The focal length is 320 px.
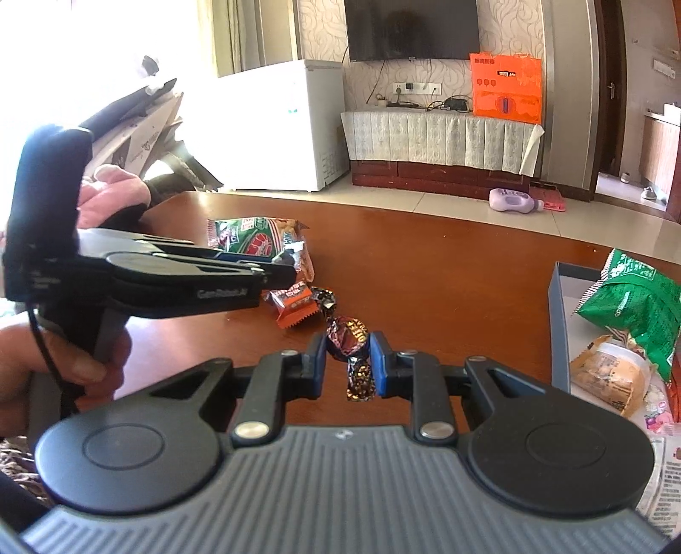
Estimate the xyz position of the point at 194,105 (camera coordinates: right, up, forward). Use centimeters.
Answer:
(-112.6, 116.2, 193.0)

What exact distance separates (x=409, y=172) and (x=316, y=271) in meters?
1.629

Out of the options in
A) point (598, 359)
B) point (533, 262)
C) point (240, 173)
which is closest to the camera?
point (598, 359)

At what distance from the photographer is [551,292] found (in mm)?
275

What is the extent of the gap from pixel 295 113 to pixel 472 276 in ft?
5.562

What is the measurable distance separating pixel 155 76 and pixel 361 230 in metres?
1.222

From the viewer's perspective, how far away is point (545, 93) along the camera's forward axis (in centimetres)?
148.3

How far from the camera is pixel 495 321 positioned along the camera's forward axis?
27.0cm

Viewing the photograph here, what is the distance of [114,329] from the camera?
0.127 meters

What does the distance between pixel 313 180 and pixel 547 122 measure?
1.582m

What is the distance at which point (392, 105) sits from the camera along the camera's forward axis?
2029 mm

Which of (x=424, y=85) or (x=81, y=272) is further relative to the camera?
(x=424, y=85)

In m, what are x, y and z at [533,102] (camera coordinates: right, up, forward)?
(0.977, 0.832, 1.275)

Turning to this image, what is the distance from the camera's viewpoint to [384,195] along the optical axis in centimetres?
185.0

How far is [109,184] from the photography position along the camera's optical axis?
48.8cm

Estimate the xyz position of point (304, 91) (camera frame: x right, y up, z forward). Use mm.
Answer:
(-238, 975, 1606)

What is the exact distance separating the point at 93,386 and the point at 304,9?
2.698m

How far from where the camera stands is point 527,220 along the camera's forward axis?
1.444 metres

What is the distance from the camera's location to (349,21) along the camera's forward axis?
1736 mm

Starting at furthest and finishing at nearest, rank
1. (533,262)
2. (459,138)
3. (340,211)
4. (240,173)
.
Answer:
(240,173)
(459,138)
(340,211)
(533,262)

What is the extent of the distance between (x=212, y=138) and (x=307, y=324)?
7.225ft

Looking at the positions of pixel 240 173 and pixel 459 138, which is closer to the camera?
pixel 459 138

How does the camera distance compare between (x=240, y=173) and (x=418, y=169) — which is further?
(x=240, y=173)
